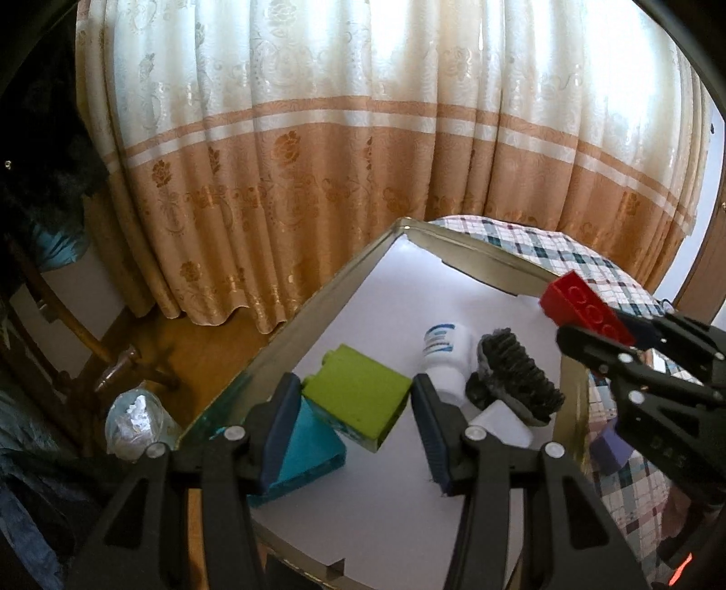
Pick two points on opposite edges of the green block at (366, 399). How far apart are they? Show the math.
True size ≈ 3.9 cm
Endpoints: (319, 369), (397, 419)
Size in the image = sqrt((397 - 319)^2 + (419 - 369)^2) = 93 px
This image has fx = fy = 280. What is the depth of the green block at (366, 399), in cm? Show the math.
Distance = focal length * true size / size in the image = 280 * 3.9 / 93 = 11.7 cm
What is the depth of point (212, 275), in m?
0.828
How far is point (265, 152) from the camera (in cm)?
51.0
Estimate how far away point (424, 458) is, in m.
0.147
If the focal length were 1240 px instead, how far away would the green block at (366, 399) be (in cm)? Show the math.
Distance = focal length * true size / size in the image = 1240 * 3.9 / 93 = 52.0 cm
